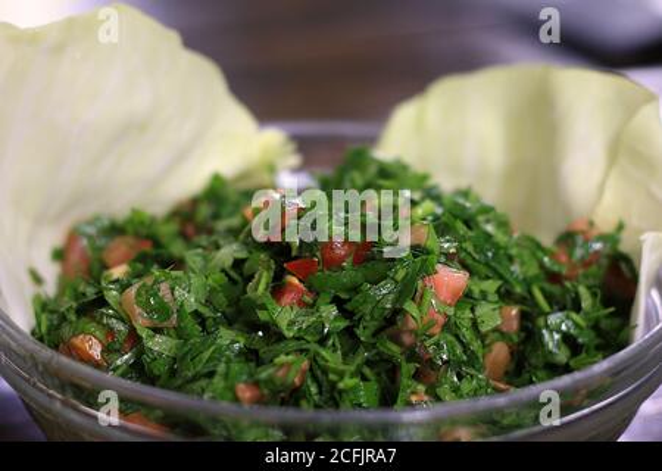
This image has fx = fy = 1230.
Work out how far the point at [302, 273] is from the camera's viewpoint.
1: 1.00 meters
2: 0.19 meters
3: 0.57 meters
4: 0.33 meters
4
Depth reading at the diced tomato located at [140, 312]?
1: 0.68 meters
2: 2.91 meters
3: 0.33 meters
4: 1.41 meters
3
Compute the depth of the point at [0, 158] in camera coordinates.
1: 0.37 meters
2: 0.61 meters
1
